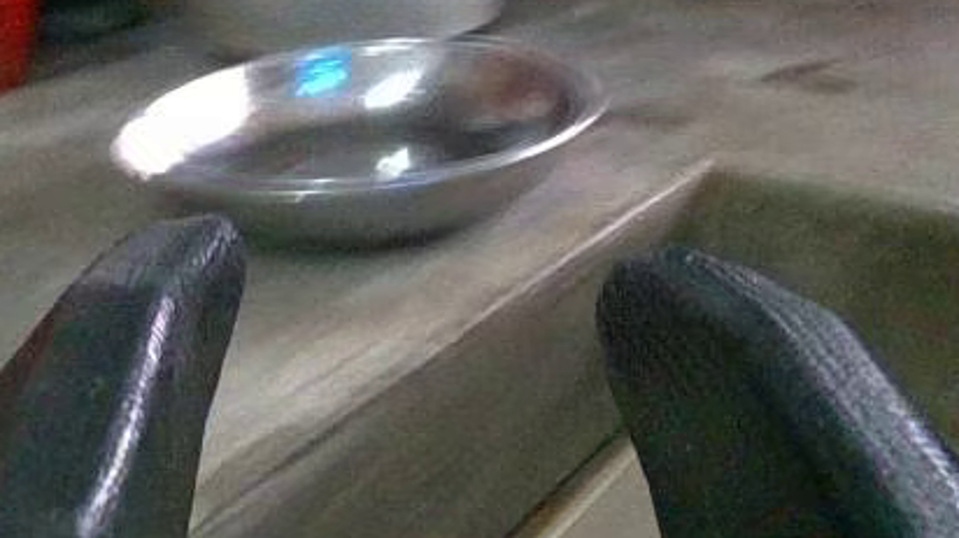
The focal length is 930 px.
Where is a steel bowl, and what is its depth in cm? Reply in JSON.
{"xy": [364, 143], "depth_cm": 36.5}
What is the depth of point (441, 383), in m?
0.238
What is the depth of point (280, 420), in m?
0.213
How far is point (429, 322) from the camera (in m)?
0.247
